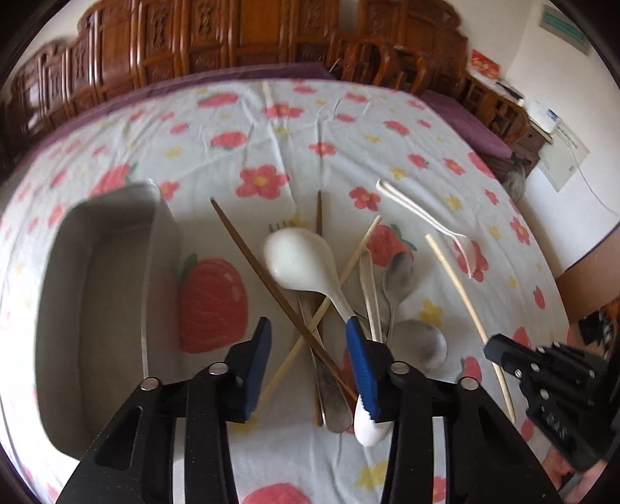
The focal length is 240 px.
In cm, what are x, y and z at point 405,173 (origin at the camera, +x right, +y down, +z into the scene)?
(12.3, -11.7, 27.5)

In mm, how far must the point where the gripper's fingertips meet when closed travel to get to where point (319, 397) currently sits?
58

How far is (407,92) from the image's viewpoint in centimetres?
56.0

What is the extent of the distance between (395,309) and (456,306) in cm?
6.8

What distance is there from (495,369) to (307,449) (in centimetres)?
18.5

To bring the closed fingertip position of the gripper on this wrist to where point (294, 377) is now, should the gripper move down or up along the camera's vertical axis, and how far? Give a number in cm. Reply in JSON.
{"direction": "down", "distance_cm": 4.3}

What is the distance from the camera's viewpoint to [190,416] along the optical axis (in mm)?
50

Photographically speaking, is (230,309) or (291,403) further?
(230,309)

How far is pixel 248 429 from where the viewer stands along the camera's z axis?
127 mm

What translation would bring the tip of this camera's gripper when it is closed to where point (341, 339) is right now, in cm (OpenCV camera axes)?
(2.3, 2.0, 3.6)

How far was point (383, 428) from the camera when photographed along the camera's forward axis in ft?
0.417

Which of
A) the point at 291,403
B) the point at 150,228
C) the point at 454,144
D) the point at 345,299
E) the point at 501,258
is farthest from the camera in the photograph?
the point at 454,144

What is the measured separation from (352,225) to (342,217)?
0.039 feet

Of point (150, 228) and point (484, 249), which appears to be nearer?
point (150, 228)

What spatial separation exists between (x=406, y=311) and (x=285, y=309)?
0.098 meters

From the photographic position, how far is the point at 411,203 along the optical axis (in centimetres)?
24.1

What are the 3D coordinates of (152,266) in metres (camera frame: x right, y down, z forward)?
(-0.096, 0.001, 0.122)

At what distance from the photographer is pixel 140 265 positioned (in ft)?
0.562

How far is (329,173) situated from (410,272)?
0.458 ft

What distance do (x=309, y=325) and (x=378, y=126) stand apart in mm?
337

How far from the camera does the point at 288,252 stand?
16.1 cm

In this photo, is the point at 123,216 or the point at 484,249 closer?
the point at 123,216

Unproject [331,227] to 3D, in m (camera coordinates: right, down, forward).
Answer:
(0.020, -0.033, 0.215)

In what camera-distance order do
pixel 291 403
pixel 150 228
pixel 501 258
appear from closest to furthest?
pixel 291 403 → pixel 150 228 → pixel 501 258

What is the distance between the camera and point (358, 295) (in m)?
0.185

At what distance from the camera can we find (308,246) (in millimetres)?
163

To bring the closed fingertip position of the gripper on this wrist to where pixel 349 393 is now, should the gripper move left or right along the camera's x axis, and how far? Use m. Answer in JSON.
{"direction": "right", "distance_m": 0.028}
